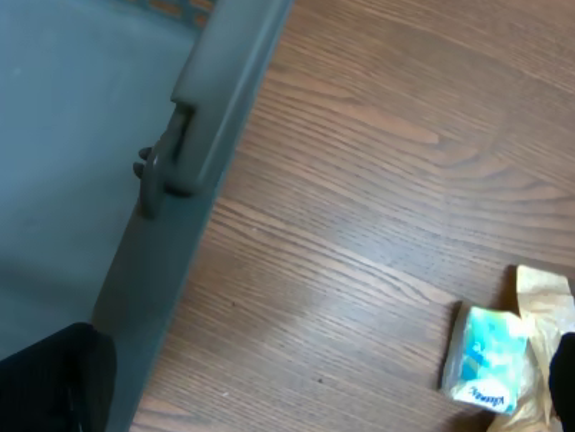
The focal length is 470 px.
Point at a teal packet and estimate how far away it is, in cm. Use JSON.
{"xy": [484, 366], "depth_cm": 35.0}
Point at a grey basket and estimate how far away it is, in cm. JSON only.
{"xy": [45, 29], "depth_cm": 34.8}
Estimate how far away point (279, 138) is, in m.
0.389
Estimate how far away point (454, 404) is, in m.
0.376
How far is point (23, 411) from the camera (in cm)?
7.3
